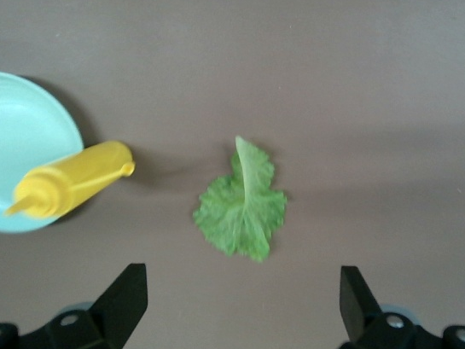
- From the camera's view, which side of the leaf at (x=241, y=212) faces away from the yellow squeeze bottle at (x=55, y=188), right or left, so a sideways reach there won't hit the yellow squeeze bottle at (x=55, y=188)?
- right
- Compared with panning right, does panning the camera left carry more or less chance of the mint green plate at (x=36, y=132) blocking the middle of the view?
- more
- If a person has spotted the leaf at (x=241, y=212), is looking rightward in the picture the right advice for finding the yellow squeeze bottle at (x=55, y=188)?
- no
